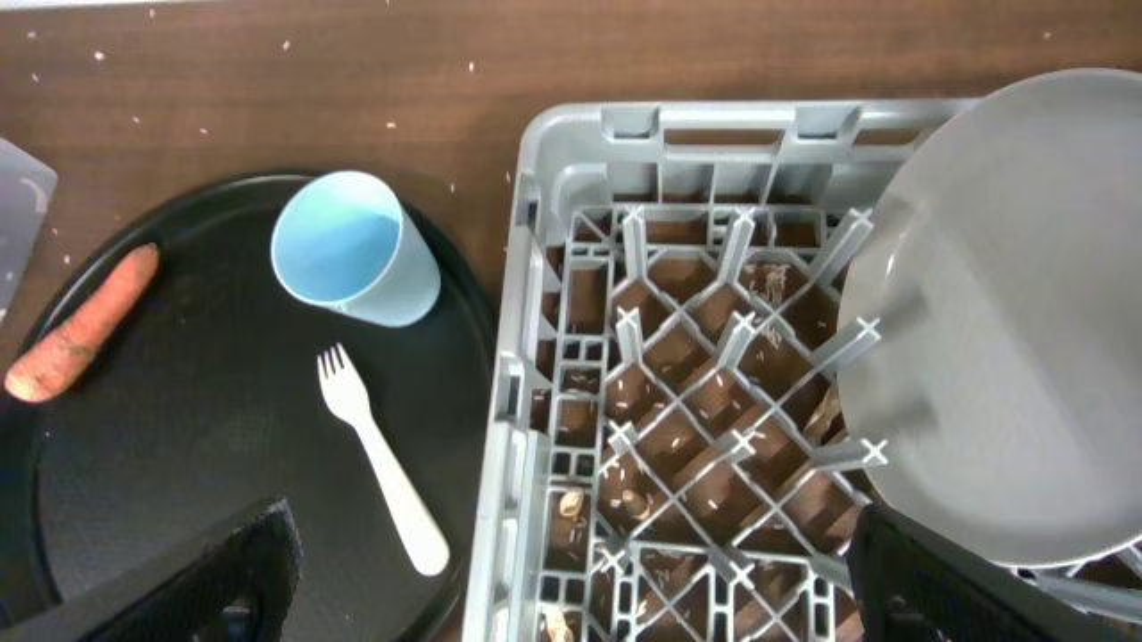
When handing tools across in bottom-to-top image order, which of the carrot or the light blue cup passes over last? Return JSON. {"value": "the light blue cup"}
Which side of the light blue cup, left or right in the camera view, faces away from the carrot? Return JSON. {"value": "right"}
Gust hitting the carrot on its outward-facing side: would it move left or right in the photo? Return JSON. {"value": "right"}
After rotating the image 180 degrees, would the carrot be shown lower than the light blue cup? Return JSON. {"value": "no"}
